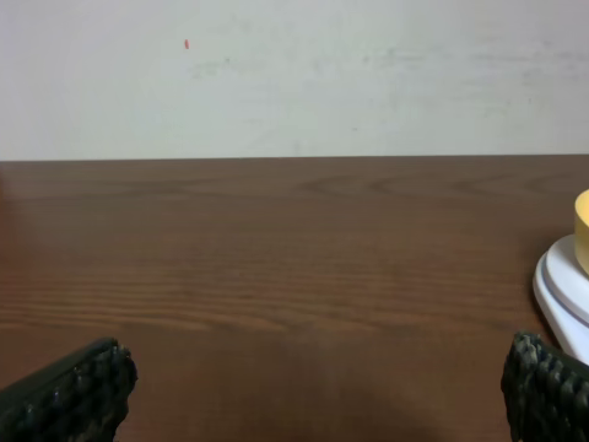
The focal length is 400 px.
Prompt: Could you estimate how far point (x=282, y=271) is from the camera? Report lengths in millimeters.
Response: roughly 364 mm

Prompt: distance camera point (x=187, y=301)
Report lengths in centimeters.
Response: roughly 34.1 cm

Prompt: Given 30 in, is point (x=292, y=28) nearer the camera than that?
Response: yes

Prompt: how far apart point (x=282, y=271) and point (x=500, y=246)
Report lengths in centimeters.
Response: roughly 21.0 cm

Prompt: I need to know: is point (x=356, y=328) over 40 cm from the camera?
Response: no

